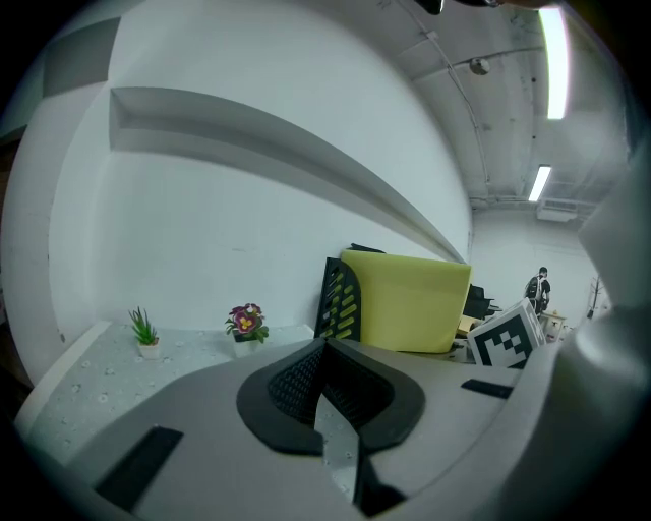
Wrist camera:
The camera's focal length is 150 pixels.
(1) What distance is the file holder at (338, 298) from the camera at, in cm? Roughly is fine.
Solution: 30
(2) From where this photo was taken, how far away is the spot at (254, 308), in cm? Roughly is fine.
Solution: 37
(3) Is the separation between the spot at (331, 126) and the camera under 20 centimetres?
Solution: no
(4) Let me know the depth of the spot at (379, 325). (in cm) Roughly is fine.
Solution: 23
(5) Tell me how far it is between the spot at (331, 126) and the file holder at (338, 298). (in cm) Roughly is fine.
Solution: 62
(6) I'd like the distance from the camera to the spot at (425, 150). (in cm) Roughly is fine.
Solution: 103
